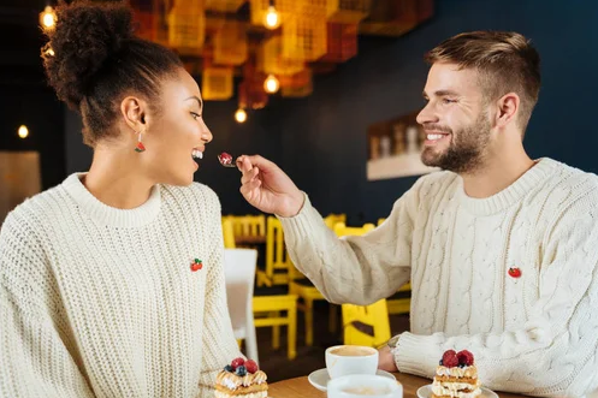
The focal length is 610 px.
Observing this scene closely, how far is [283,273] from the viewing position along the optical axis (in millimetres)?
6603

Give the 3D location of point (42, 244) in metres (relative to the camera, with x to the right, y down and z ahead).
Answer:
(-0.52, 0.09, 1.21)

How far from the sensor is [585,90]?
4120 millimetres

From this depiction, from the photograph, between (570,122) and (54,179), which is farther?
(54,179)

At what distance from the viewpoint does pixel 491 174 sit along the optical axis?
160cm

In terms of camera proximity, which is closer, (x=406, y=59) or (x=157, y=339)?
(x=157, y=339)

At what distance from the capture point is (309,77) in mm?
8390

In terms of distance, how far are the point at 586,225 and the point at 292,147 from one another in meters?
9.04

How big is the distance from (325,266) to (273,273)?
475cm

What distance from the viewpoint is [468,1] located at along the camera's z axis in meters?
5.52

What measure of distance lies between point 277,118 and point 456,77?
30.3 feet

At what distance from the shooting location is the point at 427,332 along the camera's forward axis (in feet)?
5.39

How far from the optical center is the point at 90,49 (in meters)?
1.28

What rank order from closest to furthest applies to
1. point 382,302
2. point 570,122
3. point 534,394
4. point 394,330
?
point 534,394 → point 382,302 → point 570,122 → point 394,330

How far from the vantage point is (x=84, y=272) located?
1.24 meters

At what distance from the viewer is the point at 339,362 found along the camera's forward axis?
1074 mm

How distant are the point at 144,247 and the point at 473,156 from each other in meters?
0.86

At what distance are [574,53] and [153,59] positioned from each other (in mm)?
3706

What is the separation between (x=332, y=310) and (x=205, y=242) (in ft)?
14.0

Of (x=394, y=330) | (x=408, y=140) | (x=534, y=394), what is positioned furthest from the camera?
(x=408, y=140)

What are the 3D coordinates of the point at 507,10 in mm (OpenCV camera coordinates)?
(1696, -1540, 5033)

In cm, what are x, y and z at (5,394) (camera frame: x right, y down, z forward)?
(-54, 36, 109)

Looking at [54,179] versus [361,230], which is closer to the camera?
[361,230]
